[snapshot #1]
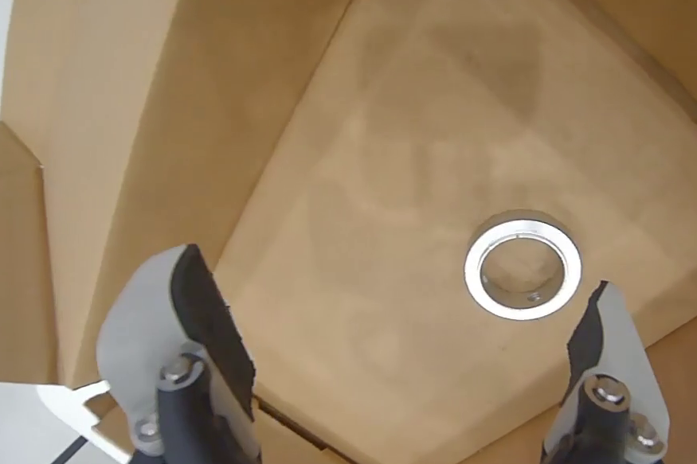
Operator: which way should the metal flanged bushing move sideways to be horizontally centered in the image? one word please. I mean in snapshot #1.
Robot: left
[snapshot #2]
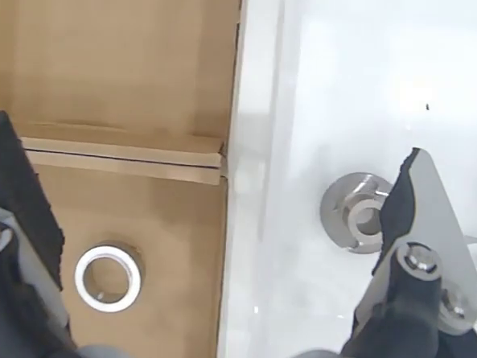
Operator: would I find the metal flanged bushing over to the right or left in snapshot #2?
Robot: left
